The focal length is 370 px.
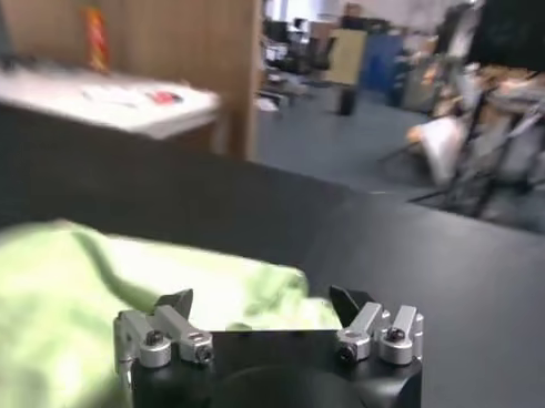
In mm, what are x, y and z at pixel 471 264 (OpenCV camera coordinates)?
(216, 66, 412)

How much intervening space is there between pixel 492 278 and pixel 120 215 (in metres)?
0.455

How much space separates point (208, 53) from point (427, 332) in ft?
4.646

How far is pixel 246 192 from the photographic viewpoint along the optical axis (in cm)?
57.8

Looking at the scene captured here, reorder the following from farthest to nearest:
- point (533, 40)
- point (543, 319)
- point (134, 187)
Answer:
point (533, 40) → point (134, 187) → point (543, 319)

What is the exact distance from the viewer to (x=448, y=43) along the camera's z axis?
260.7 cm

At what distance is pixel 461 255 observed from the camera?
427 mm

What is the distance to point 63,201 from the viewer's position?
529 mm

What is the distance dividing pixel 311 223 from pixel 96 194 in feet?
1.107

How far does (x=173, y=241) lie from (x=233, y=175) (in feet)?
0.760

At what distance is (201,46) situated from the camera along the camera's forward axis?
146.2 centimetres

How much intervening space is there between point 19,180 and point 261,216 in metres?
0.435

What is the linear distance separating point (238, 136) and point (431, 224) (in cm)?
88.4

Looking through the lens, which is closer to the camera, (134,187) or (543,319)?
(543,319)

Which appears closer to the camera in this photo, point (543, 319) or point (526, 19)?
point (543, 319)

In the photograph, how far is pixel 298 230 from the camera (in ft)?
1.552

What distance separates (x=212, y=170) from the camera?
26.10 inches

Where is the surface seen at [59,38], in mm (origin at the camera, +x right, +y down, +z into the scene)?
(-1028, -801, 1687)

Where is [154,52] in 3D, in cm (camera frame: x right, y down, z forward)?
(-49.3, -63.3, 149.9)

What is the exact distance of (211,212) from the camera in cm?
51.2

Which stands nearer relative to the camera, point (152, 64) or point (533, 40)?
point (152, 64)

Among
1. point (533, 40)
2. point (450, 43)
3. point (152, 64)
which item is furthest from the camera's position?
point (450, 43)

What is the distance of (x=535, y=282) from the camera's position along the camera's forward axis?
38.6 cm
